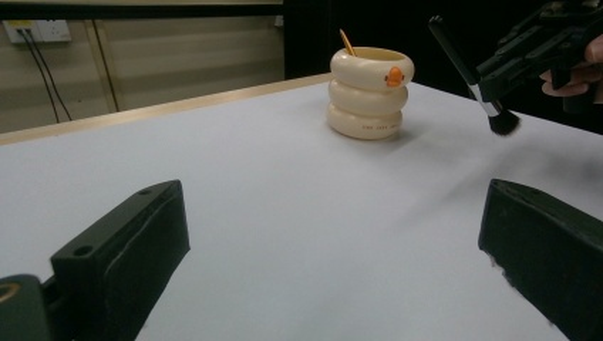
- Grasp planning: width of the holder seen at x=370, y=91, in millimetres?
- 95mm
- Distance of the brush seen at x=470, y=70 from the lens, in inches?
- 10.2in
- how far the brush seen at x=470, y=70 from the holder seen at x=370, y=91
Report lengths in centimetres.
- 11.8cm
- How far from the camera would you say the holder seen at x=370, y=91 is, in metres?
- 0.359m
